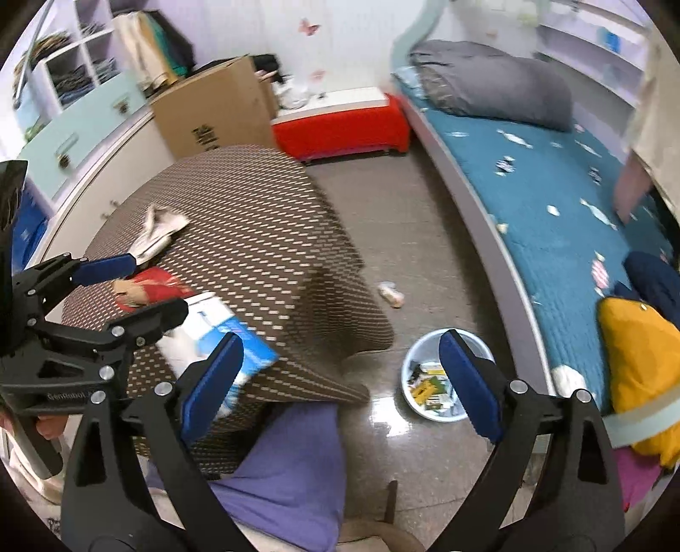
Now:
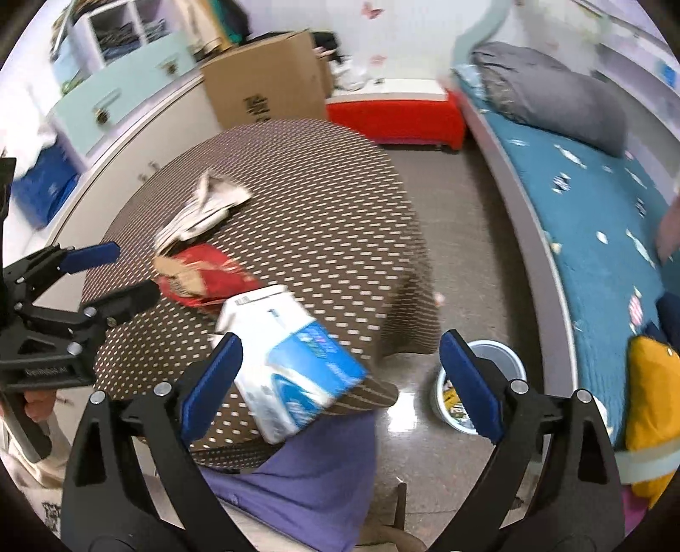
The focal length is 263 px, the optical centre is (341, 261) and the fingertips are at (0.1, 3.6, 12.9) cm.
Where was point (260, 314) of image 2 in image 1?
[193, 316]
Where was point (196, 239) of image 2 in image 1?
[148, 264]
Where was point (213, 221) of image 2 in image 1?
[159, 247]
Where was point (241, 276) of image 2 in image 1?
[180, 288]
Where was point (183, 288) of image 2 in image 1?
[131, 300]
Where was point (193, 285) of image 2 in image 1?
[138, 297]
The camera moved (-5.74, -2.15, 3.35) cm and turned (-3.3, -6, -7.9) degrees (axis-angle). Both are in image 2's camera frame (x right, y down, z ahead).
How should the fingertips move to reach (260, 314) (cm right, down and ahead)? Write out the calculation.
Match in image 1: (193, 316)
Lens distortion: too large to triangulate
Depth by eye ≈ 19.7 cm
Right of the camera ≈ -6.4 cm
Down from the camera ≈ 4.2 cm
From the fingertips = (right, down, depth) - fingertips = (-6.4, 4.2, 19.7) - (0.1, 3.6, 12.9) = (-6.5, 0.6, 6.8) cm
Between the fingers? no
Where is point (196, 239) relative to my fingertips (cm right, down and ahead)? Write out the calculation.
Match in image 1: (148, 264)
Lens distortion: too large to triangulate
Depth by eye ≈ 29.8 cm
Right of the camera ≈ -18.4 cm
Down from the camera ≈ -2.8 cm
From the fingertips = (right, down, depth) - fingertips = (-18.4, -2.8, 29.8) - (0.1, 3.6, 12.9) = (-18.5, -6.4, 16.9) cm
Between the fingers? no
